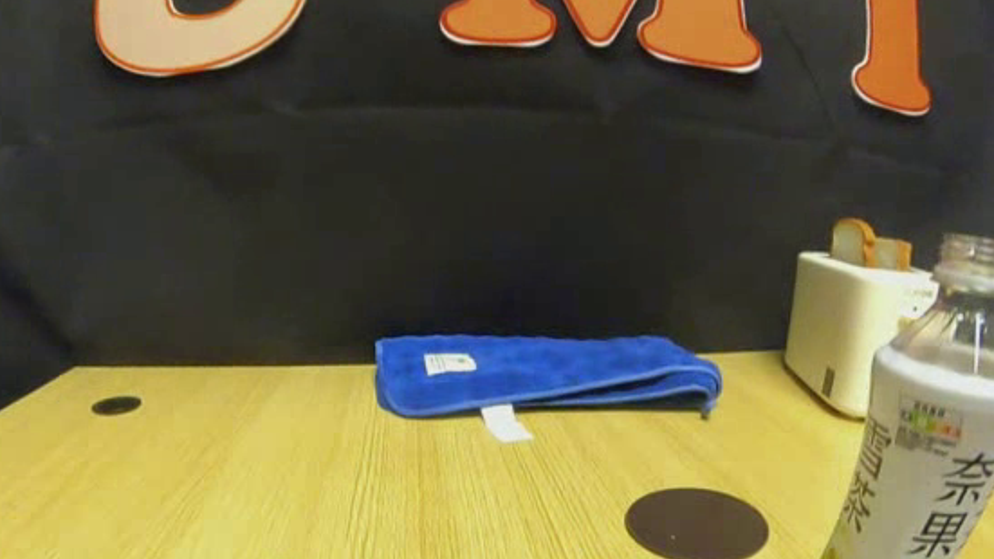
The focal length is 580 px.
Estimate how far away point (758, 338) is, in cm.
66.7
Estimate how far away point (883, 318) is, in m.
0.432
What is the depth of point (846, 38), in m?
0.491
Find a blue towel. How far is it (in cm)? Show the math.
Pixel: (446, 374)
Edge pixels: (376, 376), (718, 376)
Size in the image = 718 - 376 = 342 px
Real size ≈ 36.2 cm
Distance = focal length · real size / size in the image = 580 · 36.2 / 342 = 61.4 cm
